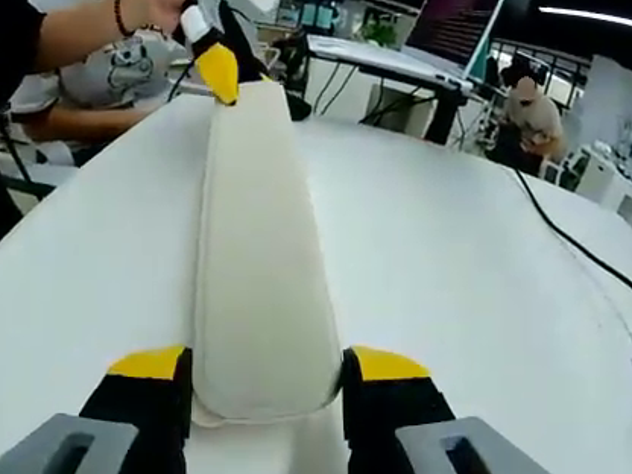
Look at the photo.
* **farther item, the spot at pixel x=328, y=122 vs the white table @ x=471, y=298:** the spot at pixel x=328, y=122
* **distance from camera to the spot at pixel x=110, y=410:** 62 millimetres
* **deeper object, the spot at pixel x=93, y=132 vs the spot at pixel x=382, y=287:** the spot at pixel x=93, y=132
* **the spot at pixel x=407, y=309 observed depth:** 199 millimetres
